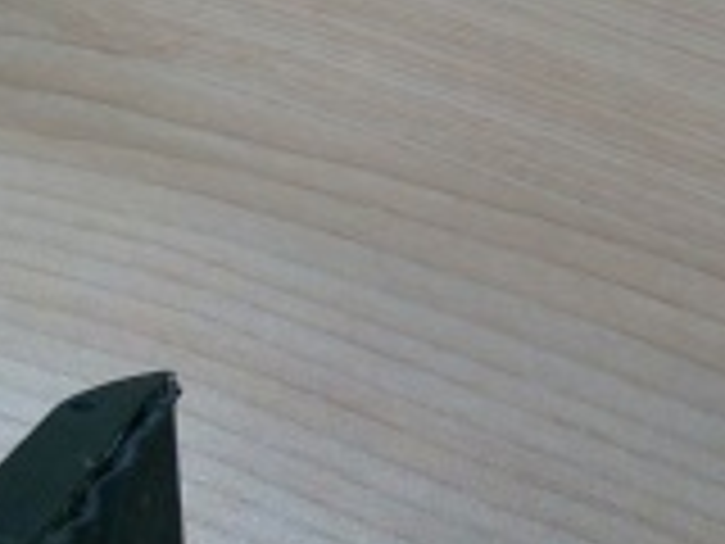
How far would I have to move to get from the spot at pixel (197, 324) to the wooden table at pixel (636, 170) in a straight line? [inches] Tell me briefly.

Estimated: 3.3 inches.

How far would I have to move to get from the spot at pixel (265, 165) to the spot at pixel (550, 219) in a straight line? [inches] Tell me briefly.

Estimated: 2.1 inches.

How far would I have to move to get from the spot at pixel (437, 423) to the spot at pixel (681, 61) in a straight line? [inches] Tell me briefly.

Estimated: 3.8 inches.

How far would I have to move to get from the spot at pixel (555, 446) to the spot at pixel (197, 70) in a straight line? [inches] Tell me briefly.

Estimated: 4.1 inches.

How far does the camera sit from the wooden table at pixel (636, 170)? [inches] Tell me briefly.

Looks like 7.1 inches.

